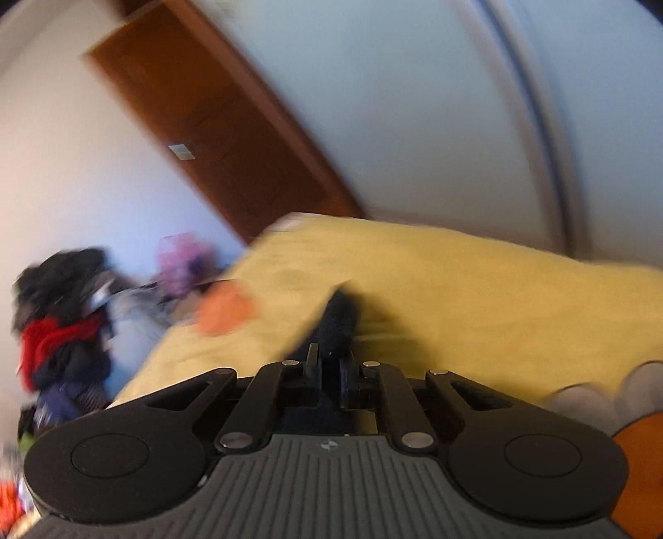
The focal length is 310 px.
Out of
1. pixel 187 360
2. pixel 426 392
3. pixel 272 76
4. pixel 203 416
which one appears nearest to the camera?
pixel 203 416

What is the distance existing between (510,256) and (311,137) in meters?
1.002

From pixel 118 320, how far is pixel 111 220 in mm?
731

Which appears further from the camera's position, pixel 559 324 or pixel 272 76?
pixel 272 76

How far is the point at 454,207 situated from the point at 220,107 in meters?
1.778

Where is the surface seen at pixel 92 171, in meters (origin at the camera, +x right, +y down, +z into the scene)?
(-1.573, -0.713, 1.518)

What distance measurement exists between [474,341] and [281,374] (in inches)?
4.11

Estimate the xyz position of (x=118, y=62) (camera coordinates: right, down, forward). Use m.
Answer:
(-1.456, -1.497, 1.365)

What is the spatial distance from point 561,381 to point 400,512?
0.108 meters

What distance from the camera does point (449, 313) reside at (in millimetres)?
168

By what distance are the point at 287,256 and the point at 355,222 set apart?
92 millimetres

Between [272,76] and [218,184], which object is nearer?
[272,76]

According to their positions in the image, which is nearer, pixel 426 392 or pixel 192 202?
pixel 426 392

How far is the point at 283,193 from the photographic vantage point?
2.129 metres

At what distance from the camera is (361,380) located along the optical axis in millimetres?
96

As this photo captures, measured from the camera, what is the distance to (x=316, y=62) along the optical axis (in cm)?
67.0

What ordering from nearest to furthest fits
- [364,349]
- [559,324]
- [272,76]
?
1. [559,324]
2. [364,349]
3. [272,76]

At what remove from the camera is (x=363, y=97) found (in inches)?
26.63

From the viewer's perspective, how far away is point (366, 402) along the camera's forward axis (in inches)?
3.59

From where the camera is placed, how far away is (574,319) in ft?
0.365

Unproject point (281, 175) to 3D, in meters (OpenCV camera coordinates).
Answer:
(-0.330, -0.728, 2.099)

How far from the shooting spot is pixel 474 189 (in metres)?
0.651

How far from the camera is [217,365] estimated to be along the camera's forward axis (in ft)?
0.958
